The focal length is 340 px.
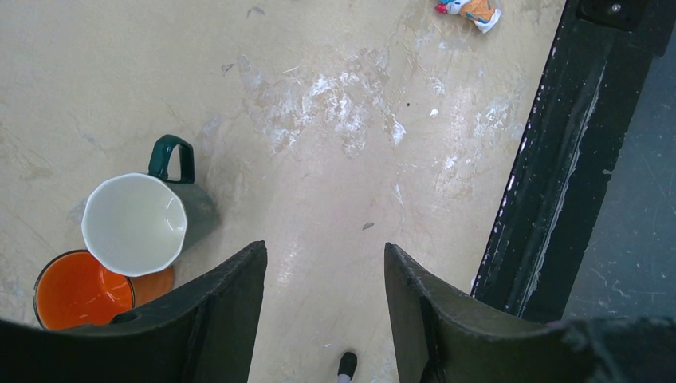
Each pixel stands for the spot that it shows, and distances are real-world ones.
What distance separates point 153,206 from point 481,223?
0.354 m

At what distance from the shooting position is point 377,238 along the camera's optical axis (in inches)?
15.51

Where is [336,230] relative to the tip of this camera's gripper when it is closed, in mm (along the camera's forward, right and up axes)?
(243, 0, -17)

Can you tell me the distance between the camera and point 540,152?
15.52 inches

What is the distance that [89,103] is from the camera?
1.230ft

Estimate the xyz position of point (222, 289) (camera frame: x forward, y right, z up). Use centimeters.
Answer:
(9.2, -3.3, -2.6)

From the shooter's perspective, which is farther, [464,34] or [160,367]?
[464,34]

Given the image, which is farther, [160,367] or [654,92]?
[654,92]

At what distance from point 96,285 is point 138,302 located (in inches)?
4.07

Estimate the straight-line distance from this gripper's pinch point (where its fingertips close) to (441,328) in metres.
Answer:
0.084

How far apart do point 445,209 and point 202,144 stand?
28.6cm

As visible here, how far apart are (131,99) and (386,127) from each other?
0.285m

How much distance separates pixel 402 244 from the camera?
0.396 m

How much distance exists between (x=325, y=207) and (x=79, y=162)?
0.914 ft

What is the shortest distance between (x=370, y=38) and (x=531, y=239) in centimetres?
29.6

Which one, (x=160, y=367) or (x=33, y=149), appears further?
(x=33, y=149)

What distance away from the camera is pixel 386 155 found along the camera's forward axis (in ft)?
1.281

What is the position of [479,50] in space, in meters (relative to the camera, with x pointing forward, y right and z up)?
(0.390, 0.156, 0.164)

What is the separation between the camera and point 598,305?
0.399 meters

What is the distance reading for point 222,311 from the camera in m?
0.091

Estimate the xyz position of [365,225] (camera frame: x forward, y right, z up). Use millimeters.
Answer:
(393, 25, -35)

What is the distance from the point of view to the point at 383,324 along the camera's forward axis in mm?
398

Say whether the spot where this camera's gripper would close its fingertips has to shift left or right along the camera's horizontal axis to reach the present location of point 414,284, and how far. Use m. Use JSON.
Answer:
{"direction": "right", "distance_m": 0.028}

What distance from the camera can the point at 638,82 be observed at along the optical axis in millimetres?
391

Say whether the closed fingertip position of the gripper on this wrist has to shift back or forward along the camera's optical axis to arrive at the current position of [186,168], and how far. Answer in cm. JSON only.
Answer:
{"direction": "forward", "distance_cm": 19.0}
